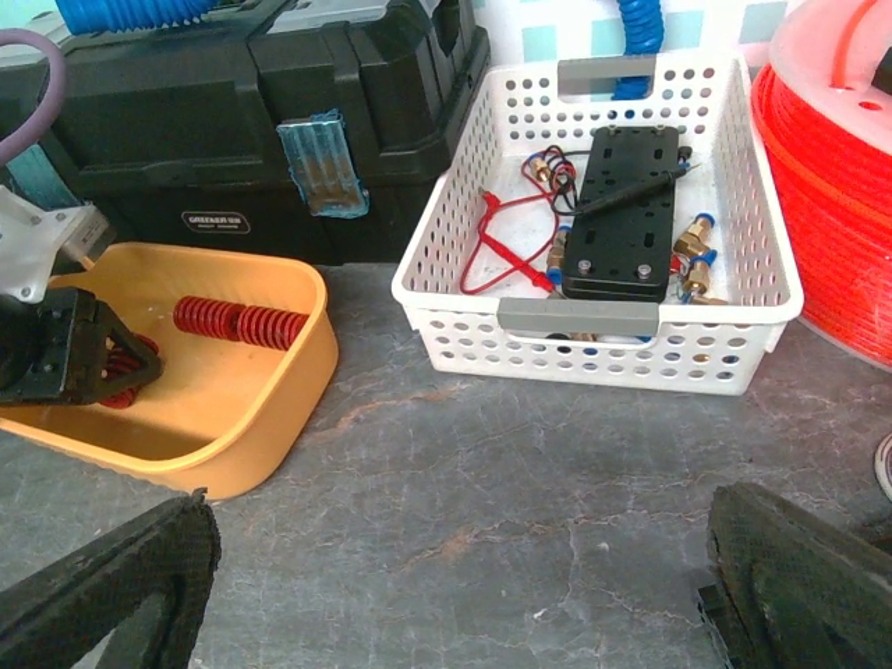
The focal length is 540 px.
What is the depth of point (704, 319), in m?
0.26
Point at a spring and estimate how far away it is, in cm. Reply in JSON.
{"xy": [121, 363], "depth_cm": 37.8}
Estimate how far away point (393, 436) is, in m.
0.34
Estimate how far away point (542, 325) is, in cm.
27.7
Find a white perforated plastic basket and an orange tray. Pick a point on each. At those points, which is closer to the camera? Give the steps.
White perforated plastic basket: pixel (707, 349), depth ≈ 28.0 cm
Orange tray: pixel (220, 418), depth ≈ 36.9 cm
Depths: 28.0 < 36.9
Closer: white perforated plastic basket
